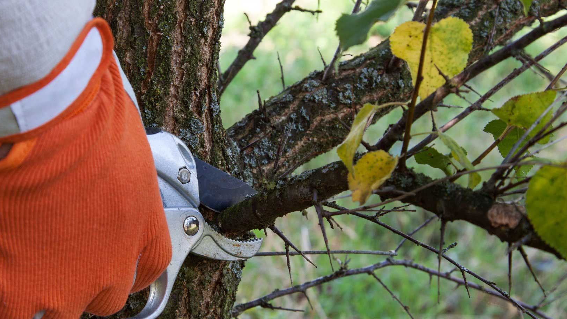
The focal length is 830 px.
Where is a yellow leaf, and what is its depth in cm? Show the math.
Location: (437, 50)
Edge pixels: (392, 53), (471, 44)
Span in pixels = √((471 - 392)² + (53 - 44)²) = 80 px
True span ≈ 4.2 cm
Depth = focal length × true span / span in pixels = 830 × 4.2 / 80 = 43.6 cm
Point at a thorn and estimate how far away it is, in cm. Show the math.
Location: (440, 256)
Edge pixels: (437, 303), (442, 216)
Span in pixels = √((442 - 437)² + (303 - 216)²) = 87 px
True span ≈ 4.4 cm
Depth = focal length × true span / span in pixels = 830 × 4.4 / 87 = 42.0 cm
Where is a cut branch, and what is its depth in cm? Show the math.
Location: (392, 188)
Edge pixels: (226, 210), (558, 253)
Span in pixels = √((558 - 226)² + (253 - 210)²) = 335 px
True span ≈ 17.9 cm
Depth = focal length × true span / span in pixels = 830 × 17.9 / 335 = 44.3 cm
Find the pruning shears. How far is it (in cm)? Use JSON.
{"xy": [183, 234], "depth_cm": 54.8}
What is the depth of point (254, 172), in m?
0.64
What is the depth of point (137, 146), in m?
0.47
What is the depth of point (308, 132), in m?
0.67
